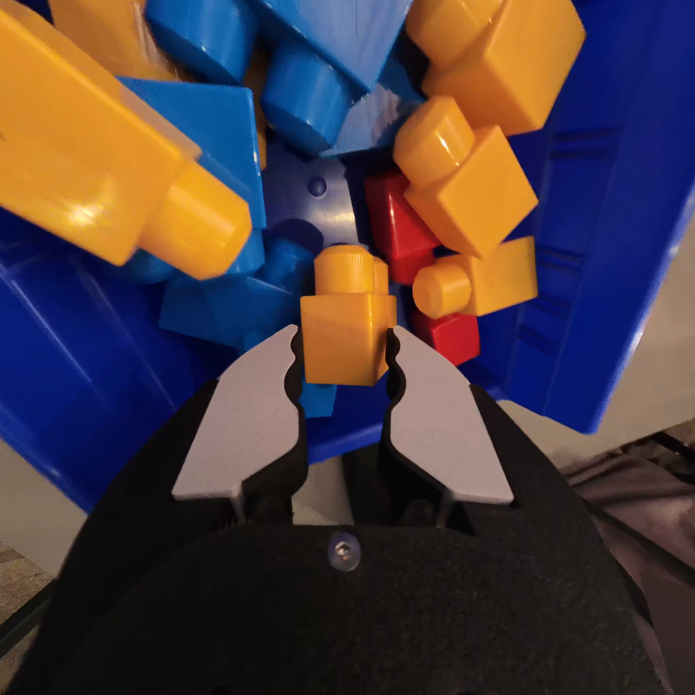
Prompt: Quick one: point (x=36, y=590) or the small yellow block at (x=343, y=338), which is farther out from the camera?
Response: That would be point (x=36, y=590).

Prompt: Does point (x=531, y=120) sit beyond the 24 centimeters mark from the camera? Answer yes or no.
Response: no

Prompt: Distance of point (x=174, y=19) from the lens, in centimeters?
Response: About 7.3 centimeters.

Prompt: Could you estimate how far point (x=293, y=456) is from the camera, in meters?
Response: Its depth is about 0.070 meters.

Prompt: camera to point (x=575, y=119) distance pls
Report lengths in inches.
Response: Its depth is about 4.6 inches.

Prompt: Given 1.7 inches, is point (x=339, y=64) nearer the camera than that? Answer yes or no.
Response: no

